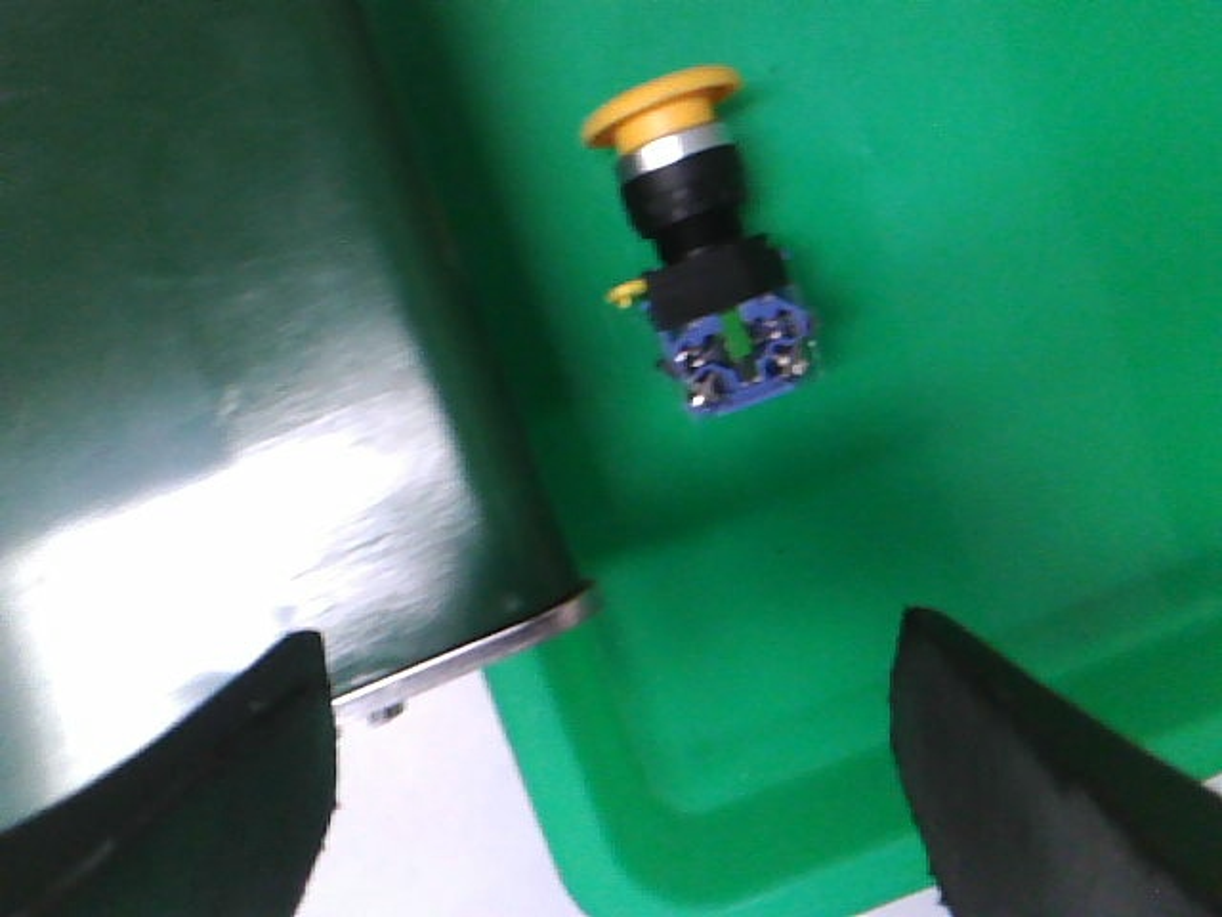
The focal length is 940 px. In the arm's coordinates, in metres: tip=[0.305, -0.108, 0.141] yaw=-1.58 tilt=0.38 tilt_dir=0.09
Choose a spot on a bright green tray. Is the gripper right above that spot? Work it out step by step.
Bright green tray: pixel (986, 176)
Where the gripper would land: (646, 566)
Error right in the image ≈ 0.090 m
Error up in the image ≈ 0.099 m
Image right, in the arm's axes = (cos(yaw), sin(yaw)) = (cos(-1.58), sin(-1.58)) = (-0.009, -1.000)
Image up, in the arm's axes = (-sin(yaw), cos(yaw)) = (1.000, -0.009)
Move = error right × image right + error up × image up = 0.090 × (-0.009, -1.000) + 0.099 × (1.000, -0.009) = (0.098, -0.091) m
New position = tip + move = (0.305, -0.108) + (0.098, -0.091) = (0.403, -0.199) m
Distance to move = √(0.098² + (-0.091)²) = 0.134 m
Lined up (within 0.02 m)? 0.134 ≥ 0.02, so no
